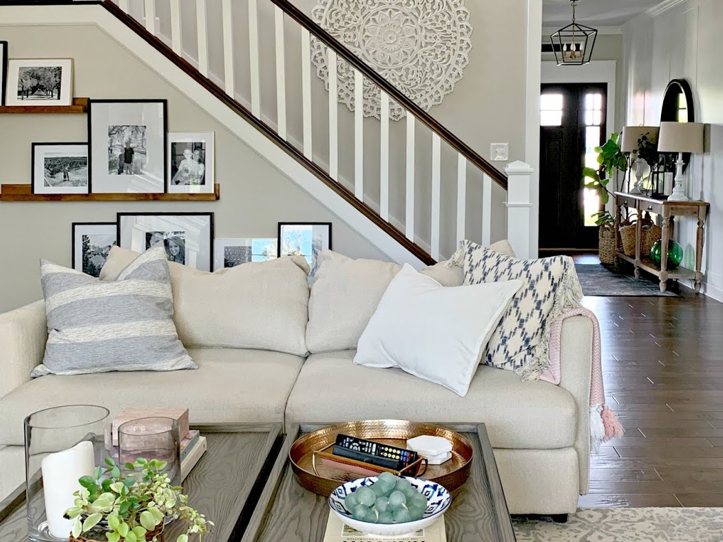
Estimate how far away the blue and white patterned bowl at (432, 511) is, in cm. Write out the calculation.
Endpoints: (328, 503), (448, 507)
Actual size: about 24.8 cm
Apparent size = sqrt((448 - 328)^2 + (507 - 503)^2) = 120 px
Focal length: about 880 px
Depth = focal length * actual size / apparent size = 880 * 24.8 / 120 = 181.9 cm
